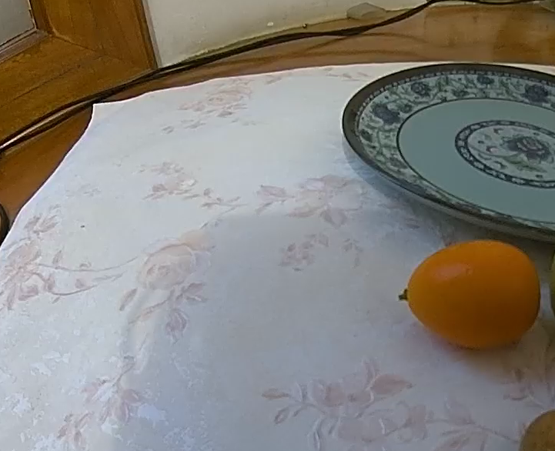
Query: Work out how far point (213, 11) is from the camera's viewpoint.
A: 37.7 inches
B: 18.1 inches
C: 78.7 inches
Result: B: 18.1 inches
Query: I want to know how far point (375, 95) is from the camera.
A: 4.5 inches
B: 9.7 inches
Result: B: 9.7 inches
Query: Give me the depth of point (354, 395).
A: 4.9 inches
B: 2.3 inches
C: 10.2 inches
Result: A: 4.9 inches
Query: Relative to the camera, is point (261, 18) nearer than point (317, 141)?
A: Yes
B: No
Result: B: No
